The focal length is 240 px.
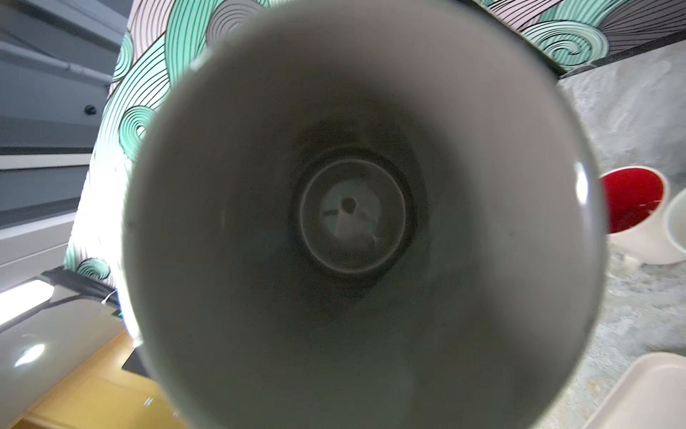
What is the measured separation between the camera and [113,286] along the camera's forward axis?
67.6 cm

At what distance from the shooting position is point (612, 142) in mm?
396

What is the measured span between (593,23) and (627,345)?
530mm

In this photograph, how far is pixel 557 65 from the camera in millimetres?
583

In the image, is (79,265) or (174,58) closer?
(174,58)

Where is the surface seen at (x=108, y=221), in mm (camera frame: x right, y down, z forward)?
(-644, 26, 633)

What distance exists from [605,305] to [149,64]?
37.21 inches

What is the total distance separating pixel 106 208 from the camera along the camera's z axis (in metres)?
0.63

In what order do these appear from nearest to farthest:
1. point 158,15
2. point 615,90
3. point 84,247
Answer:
point 615,90
point 158,15
point 84,247

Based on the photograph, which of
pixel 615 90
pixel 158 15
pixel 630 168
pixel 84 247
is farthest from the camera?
pixel 84 247

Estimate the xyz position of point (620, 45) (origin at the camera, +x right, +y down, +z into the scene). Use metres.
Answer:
(0.512, -0.297, 0.461)

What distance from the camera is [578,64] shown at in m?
0.55

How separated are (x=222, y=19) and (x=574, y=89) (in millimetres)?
794

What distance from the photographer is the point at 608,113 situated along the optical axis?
424 mm

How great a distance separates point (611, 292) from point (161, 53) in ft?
3.05

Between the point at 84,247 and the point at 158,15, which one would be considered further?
the point at 84,247

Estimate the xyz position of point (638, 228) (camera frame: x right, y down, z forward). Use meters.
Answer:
(0.298, 0.018, 0.251)

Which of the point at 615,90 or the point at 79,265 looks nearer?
the point at 615,90

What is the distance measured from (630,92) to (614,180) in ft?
0.77

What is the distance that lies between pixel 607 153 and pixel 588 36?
262mm

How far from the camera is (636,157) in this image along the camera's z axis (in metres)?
0.35

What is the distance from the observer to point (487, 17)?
57.0 centimetres

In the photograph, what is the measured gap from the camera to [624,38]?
0.45 meters
